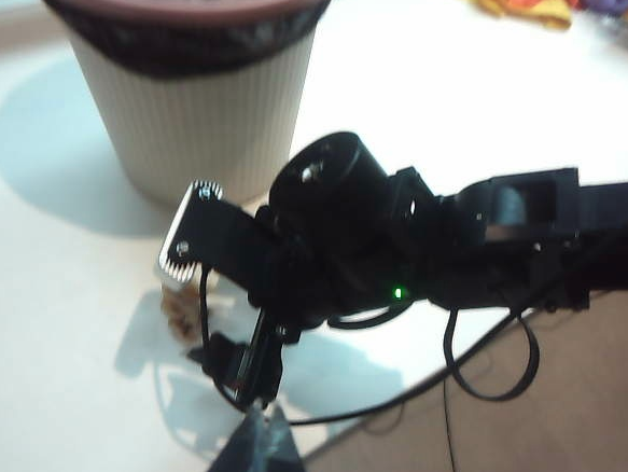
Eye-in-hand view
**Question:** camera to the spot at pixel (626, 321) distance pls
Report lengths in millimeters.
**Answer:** It's roughly 1388 mm from the lens.

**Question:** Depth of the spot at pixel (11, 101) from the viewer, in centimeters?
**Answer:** 57.5 cm.

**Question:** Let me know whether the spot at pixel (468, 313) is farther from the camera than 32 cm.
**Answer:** yes

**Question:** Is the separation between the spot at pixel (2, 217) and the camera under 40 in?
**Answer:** yes

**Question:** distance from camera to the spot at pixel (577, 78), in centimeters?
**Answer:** Around 73.6 cm.

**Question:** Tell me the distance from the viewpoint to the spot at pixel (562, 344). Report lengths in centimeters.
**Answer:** The camera is 132.5 cm from the spot at pixel (562, 344).

